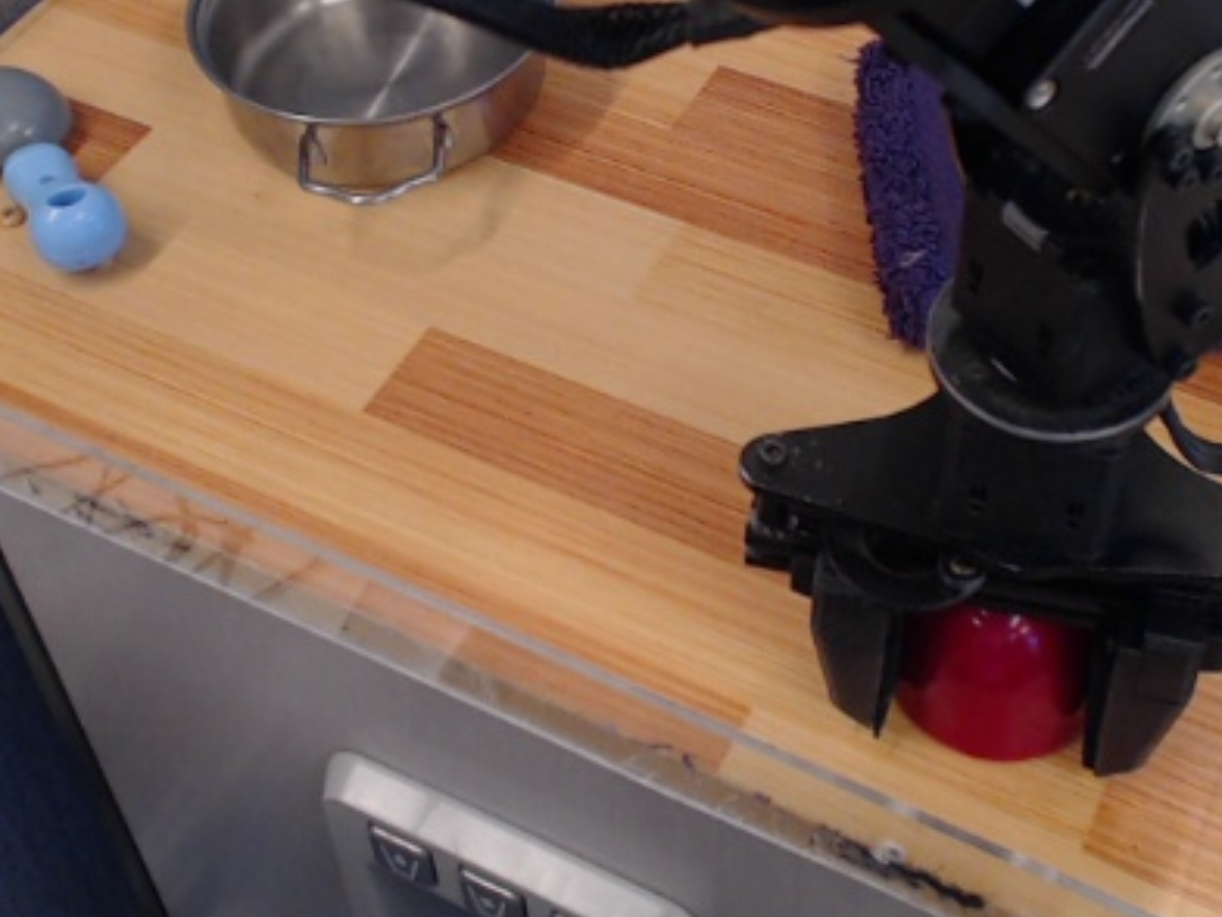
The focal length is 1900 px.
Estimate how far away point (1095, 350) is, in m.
0.283
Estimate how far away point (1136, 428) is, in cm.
29.4
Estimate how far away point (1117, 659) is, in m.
0.364
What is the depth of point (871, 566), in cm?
35.0
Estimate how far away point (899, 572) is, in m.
0.352
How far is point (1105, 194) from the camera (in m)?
0.252
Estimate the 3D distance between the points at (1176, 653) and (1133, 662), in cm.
0.9
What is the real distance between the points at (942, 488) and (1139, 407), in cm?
5.5
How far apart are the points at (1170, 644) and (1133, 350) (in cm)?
7.1
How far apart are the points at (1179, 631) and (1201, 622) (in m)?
0.004
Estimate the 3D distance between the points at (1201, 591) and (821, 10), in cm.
18.4
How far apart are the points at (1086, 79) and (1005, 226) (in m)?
0.054
